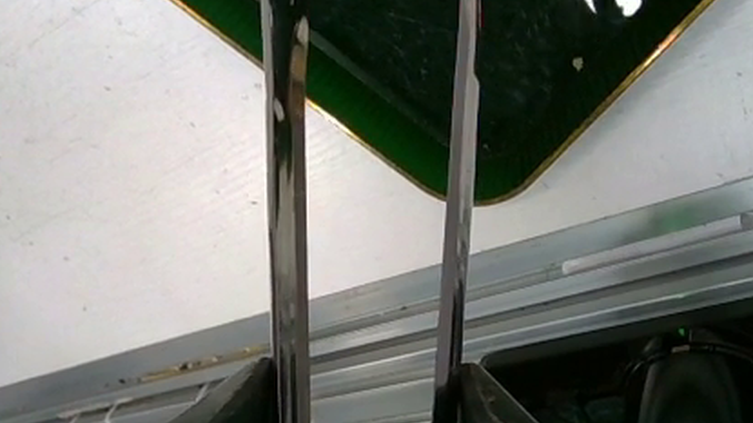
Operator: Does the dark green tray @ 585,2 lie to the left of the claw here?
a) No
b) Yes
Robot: a
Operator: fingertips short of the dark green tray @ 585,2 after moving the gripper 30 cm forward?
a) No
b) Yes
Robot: a
